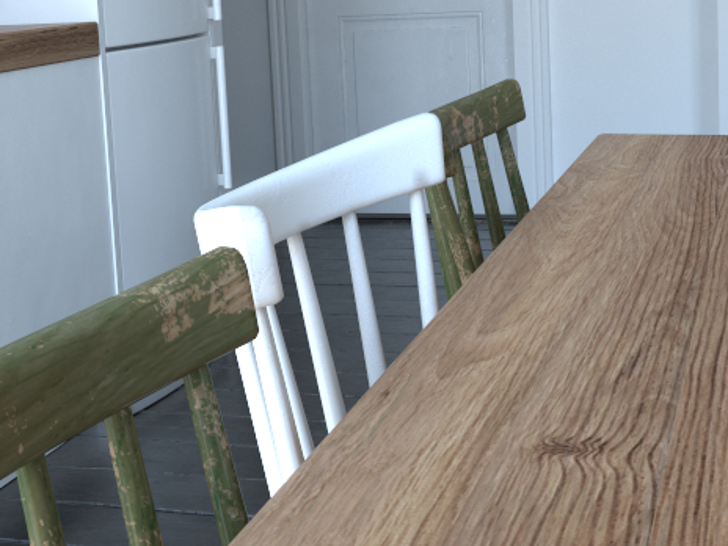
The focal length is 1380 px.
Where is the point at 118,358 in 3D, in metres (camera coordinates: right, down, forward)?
(-0.12, 0.04, 0.68)

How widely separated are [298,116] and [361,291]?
405 centimetres

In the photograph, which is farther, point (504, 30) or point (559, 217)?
point (504, 30)

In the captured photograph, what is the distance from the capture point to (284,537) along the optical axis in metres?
0.65

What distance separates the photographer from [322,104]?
17.1 feet

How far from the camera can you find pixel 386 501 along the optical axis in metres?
0.69

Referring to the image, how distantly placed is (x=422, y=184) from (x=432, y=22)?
393 centimetres

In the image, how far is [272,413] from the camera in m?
0.85

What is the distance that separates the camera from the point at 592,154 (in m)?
1.76

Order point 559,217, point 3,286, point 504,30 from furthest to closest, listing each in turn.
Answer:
point 504,30
point 3,286
point 559,217

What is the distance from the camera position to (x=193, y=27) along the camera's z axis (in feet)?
10.8

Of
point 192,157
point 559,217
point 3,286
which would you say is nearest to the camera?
point 559,217

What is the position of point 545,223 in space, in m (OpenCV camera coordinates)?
(0.17, -0.05, 1.34)

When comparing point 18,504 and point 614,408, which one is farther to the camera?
point 18,504

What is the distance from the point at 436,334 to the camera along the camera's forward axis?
0.97m

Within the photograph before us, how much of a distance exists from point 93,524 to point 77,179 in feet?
2.35

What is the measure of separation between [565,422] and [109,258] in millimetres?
2281

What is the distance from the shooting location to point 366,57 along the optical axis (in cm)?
511

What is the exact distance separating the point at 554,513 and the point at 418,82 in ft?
14.7

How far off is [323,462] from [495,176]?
439cm

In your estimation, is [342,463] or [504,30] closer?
[342,463]

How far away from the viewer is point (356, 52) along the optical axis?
512 cm

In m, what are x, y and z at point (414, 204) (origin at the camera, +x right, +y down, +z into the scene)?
(0.04, -0.06, 1.19)
